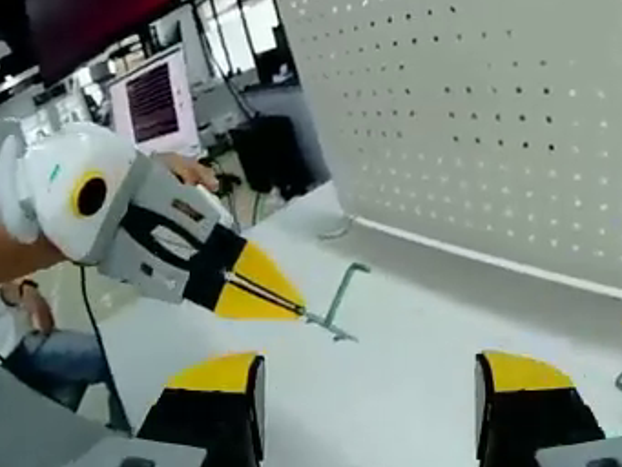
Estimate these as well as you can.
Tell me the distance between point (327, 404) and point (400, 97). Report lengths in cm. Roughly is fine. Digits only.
32

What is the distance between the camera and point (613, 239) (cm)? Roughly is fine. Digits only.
27

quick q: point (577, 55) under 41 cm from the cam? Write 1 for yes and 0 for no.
1

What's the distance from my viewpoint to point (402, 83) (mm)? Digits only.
374

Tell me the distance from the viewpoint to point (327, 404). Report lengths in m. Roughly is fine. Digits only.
0.33

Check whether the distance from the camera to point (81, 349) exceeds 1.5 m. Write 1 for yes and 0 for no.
0

